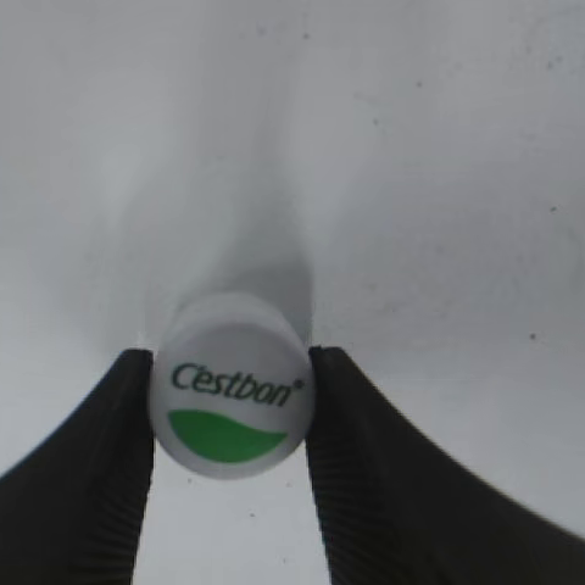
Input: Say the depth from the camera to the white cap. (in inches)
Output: 4.1 in
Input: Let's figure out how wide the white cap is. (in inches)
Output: 1.1 in
